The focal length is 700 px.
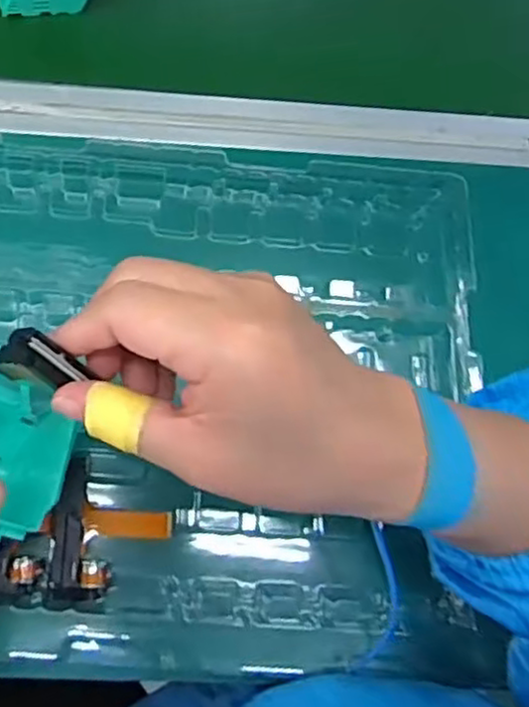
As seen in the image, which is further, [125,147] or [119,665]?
[125,147]

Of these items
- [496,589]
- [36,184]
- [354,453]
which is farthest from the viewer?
[36,184]

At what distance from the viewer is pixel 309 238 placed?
0.443 meters

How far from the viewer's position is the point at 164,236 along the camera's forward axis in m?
0.424

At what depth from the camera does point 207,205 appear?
0.431m

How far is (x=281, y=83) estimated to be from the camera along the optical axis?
1014 mm

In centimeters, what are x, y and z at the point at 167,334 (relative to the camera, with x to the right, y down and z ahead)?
(-3.1, -0.7, 22.2)

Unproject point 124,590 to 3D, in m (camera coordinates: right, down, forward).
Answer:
(-0.073, 0.119, 0.377)

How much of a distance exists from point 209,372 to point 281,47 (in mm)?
890

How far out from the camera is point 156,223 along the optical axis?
422 millimetres

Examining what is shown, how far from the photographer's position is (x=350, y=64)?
92.0cm

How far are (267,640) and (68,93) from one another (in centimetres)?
34.0

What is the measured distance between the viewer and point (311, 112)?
0.474m

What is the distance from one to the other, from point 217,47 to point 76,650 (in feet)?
2.992

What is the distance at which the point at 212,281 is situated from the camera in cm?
23.8

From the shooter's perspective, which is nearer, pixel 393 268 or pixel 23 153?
pixel 23 153

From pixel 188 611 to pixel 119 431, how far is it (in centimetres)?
17.0

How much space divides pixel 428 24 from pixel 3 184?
24.06 inches

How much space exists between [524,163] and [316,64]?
0.552 metres

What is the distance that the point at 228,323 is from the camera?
0.222 meters

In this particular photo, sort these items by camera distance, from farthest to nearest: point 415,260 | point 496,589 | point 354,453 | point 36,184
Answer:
1. point 415,260
2. point 36,184
3. point 496,589
4. point 354,453

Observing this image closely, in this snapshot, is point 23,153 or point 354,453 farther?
point 23,153

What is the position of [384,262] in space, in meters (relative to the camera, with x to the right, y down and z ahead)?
(0.075, -0.060, 0.460)
